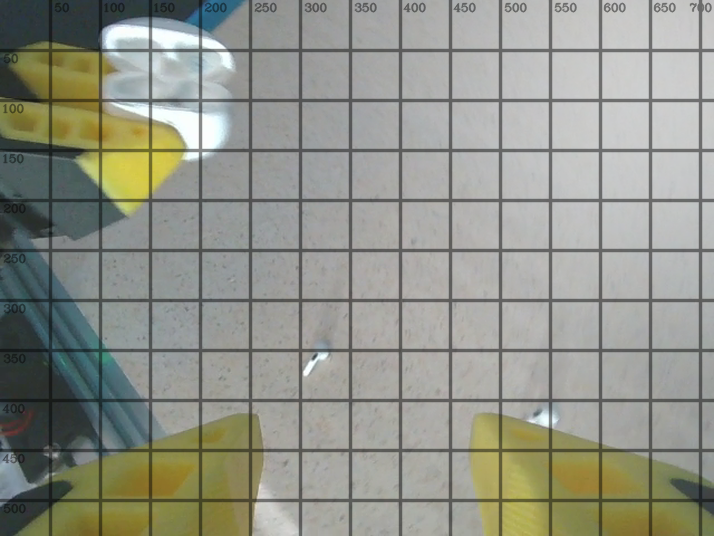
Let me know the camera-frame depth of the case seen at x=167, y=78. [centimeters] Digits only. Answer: 17.6
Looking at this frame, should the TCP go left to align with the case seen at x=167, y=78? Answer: yes
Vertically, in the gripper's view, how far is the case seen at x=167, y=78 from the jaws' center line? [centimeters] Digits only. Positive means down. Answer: -6.5
